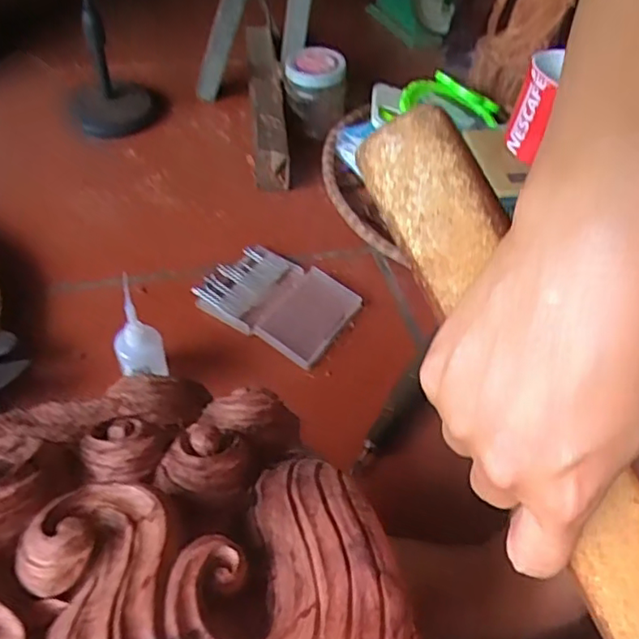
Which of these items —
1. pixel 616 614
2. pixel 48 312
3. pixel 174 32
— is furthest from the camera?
pixel 174 32

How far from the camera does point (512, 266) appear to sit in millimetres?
181

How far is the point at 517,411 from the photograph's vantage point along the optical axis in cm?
18.0

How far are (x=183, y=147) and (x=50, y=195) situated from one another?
160 millimetres

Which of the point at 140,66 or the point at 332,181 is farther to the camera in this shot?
the point at 140,66

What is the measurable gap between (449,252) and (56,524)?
0.167 m

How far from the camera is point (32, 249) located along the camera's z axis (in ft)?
1.907

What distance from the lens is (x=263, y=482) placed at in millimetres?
250

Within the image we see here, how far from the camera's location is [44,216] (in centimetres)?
60.5

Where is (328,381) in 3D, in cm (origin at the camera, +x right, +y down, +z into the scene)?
(0.8, 5.5, 52.7)

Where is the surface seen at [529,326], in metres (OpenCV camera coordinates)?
(0.061, 0.002, 0.174)

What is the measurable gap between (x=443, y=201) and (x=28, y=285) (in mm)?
459

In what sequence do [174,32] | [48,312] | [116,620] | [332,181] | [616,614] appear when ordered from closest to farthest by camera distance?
[116,620] < [616,614] < [48,312] < [332,181] < [174,32]

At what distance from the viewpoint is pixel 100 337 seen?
52.3 cm

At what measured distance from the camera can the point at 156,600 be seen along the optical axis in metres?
0.193

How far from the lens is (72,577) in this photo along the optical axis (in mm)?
200

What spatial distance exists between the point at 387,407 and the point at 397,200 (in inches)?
11.14

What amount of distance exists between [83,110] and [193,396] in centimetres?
51.3

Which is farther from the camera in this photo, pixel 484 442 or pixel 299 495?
pixel 299 495

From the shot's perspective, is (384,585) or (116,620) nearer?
(116,620)

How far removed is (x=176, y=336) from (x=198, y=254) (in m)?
0.104

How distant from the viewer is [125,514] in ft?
0.707

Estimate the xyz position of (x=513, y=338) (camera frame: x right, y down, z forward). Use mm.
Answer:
(58, 6, 178)
